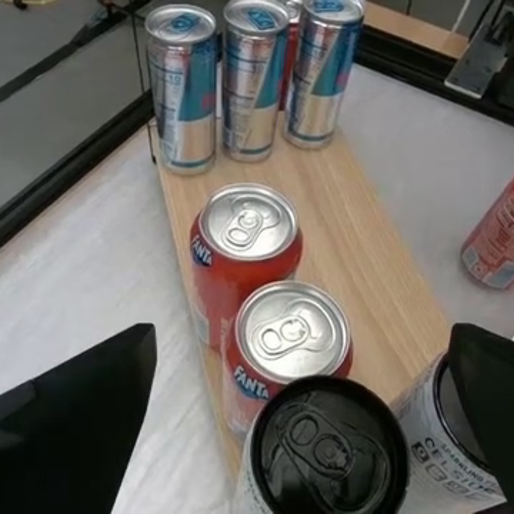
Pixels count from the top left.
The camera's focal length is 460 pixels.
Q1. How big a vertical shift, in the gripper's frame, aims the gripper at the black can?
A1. Down 0.055 m.

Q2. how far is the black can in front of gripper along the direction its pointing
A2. Approx. 0.032 m.

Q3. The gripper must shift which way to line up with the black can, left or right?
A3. Right.

